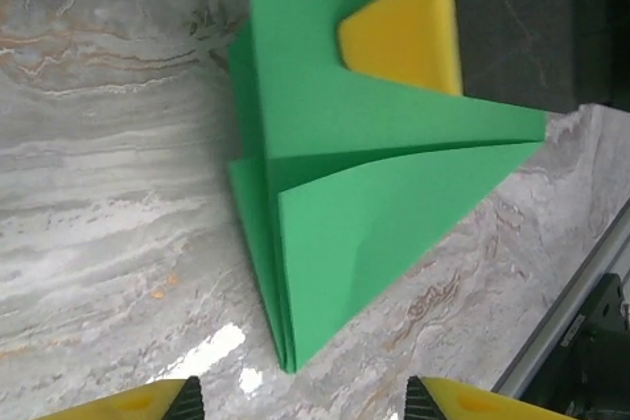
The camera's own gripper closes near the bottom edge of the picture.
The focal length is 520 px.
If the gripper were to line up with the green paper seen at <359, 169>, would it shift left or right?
right

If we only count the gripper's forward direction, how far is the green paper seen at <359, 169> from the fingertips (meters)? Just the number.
0.093

